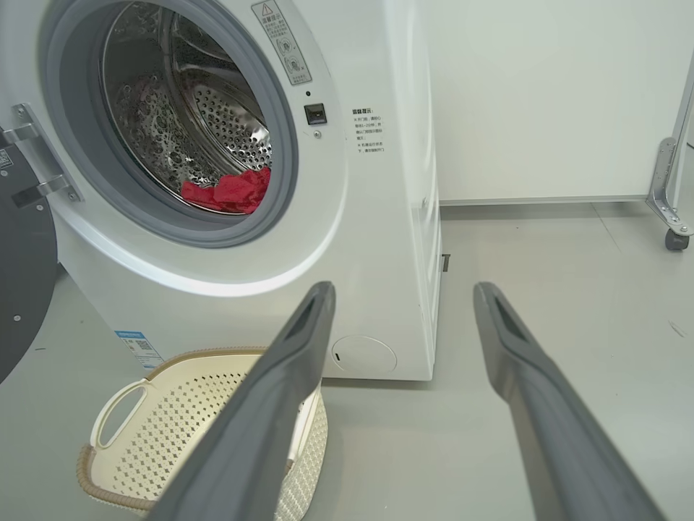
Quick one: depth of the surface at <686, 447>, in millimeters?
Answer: I'd estimate 391mm.
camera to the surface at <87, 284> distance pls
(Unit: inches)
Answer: It's roughly 24.6in from the lens.
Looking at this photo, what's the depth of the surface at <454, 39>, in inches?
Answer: The surface at <454, 39> sits about 31.4in away.
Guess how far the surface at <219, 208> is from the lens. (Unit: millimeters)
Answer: 592mm or so.
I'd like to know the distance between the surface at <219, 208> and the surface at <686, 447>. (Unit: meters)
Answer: They're about 0.756m apart.
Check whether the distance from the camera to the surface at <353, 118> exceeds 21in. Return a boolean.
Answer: false
